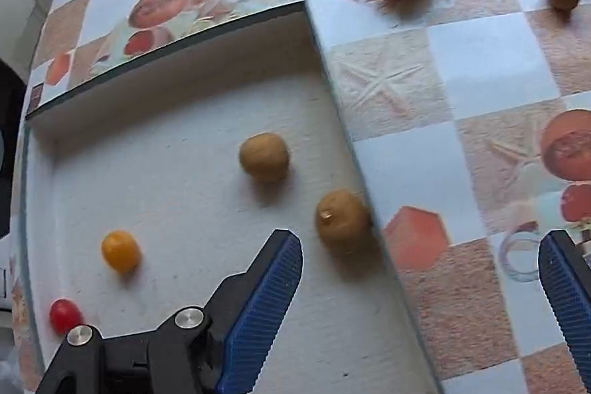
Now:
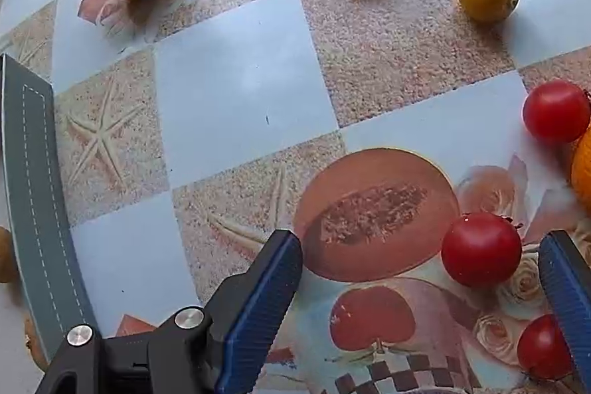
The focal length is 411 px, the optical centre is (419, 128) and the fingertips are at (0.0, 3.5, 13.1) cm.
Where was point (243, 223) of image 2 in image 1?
[508, 143]
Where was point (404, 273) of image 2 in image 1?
out of view
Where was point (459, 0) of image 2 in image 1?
out of view
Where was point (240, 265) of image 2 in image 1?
[506, 167]
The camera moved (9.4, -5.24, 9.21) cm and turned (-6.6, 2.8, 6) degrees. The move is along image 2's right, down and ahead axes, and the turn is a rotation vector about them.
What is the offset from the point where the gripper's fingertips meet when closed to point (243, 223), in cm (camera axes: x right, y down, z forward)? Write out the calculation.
Same point in image 1: (508, 143)
Lens distortion: noticeable, but triangulation still works here
Without the rotation = (508, 143) rotated by (6.6, -2.8, -6) degrees = (486, 87)
Parallax in x = 486 - 243 = 243 px
Pixels from centre = 486 - 419 = 67 px
Depth = (focal length × move right - pixels from centre × move ahead) / parallax = (411 × 9.4 - 67 × 9.21) / 243 = (3863.4 - 617.07) / 243 = 3246.33 / 243 = 13.4 cm
Right of the camera ≈ -6.2 cm
Down from the camera ≈ 3.4 cm
From the fingertips = (right, down, depth) - fingertips = (-6.2, 3.4, 13.4) - (0.0, 3.5, 13.1) = (-6.2, -0.1, 0.3) cm
Would closing now pinch that exact spot? no
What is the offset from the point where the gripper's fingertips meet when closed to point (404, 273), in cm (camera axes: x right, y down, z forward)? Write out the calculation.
Same point in image 1: out of view, so can't triangulate
Depth by eye ≈ 12.3 cm
Right of the camera ≈ -0.5 cm
Down from the camera ≈ 4.5 cm
From the fingertips = (right, down, depth) - fingertips = (-0.5, 4.5, 12.3) - (0.0, 3.5, 13.1) = (-0.5, 1.0, -0.8) cm
Would closing now pinch that exact spot? yes
